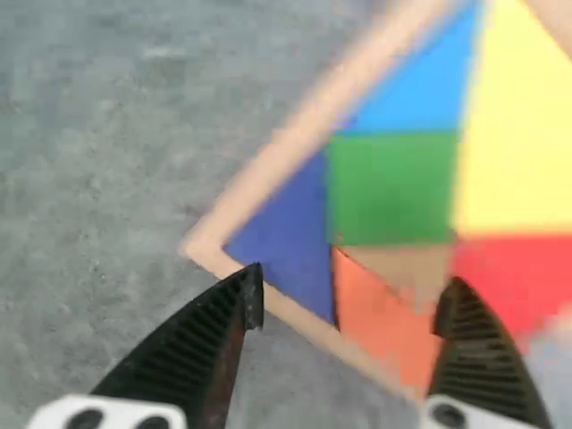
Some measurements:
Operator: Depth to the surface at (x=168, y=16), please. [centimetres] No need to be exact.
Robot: 11 centimetres.
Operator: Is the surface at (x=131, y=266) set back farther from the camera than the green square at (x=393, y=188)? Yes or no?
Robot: Yes
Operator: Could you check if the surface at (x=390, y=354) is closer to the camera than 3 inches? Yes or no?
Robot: No
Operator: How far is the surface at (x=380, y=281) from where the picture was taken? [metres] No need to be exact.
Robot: 0.14 metres or so.
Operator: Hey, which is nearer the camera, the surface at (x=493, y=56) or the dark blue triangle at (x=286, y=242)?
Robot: I'd say the surface at (x=493, y=56).
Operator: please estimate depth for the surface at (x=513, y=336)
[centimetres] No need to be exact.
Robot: Somewhere near 14 centimetres.
